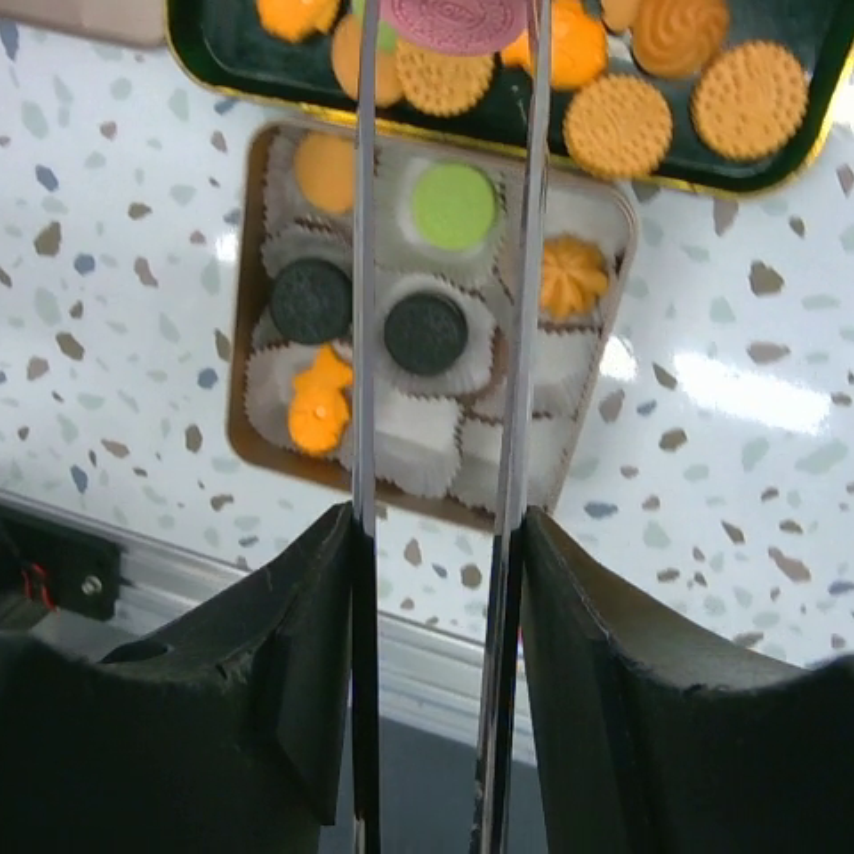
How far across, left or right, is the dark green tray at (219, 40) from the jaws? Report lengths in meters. 0.114 m to the left
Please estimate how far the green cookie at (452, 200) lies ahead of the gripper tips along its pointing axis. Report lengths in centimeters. 23.7 cm
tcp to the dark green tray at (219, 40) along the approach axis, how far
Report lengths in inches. 11.9 in
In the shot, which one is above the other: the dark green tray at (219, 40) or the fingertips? the dark green tray at (219, 40)
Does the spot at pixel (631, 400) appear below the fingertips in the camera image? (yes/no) no
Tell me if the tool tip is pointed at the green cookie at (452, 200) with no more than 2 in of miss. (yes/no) no
